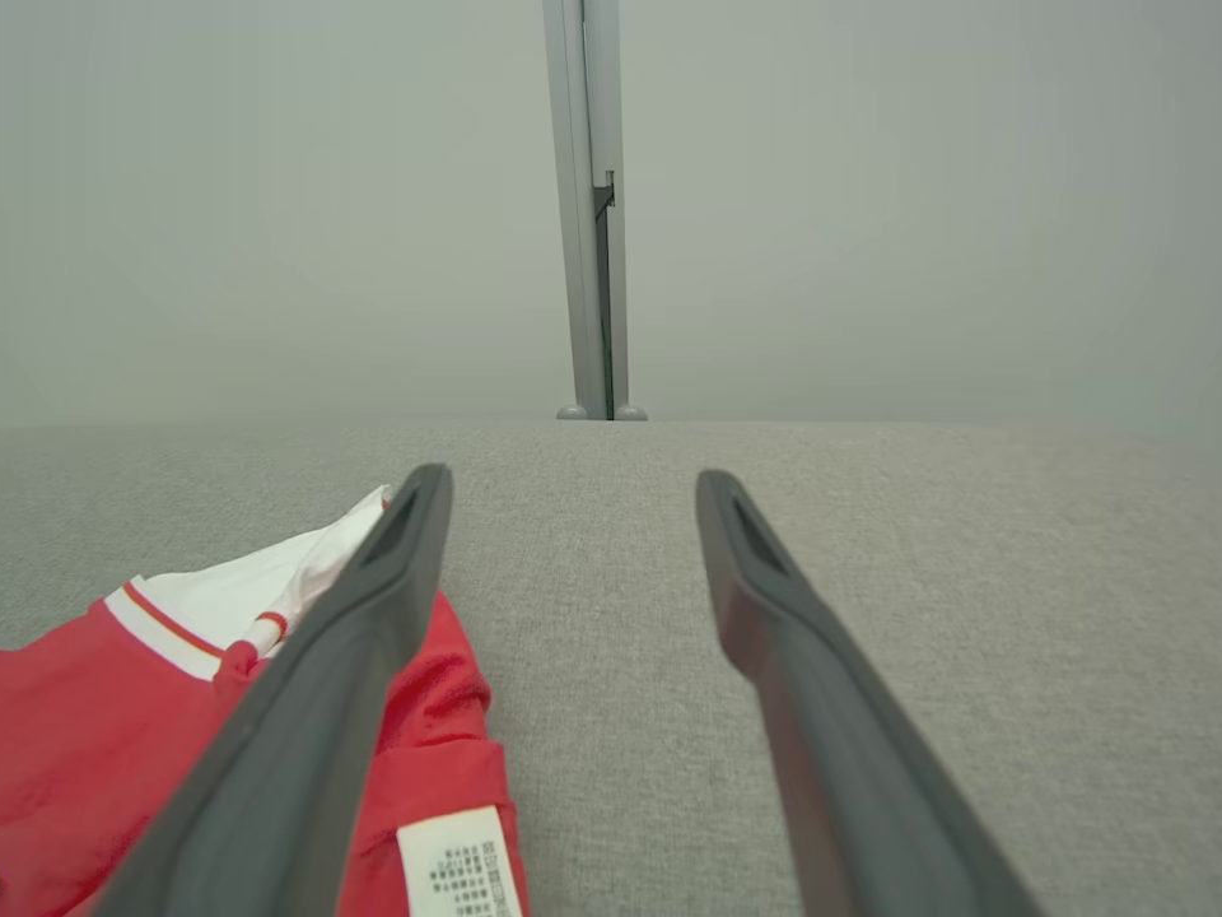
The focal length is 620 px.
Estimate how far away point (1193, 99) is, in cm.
49.3
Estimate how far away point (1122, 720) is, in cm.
19.9
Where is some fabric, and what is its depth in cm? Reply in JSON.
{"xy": [1124, 628], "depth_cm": 23.3}
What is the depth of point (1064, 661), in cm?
22.1
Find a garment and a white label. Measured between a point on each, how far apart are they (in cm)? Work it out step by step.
Garment: at (50, 736), depth: about 19.9 cm
White label: at (451, 845), depth: about 14.7 cm
Offset in the image plane: about 14.6 cm
Depth offset = 19.9 - 14.7 = 5.2 cm
Straight-line distance = sqrt(offset in the image plane^2 + depth offset^2) = sqrt(14.6^2 + 5.2^2) = 15.5 cm
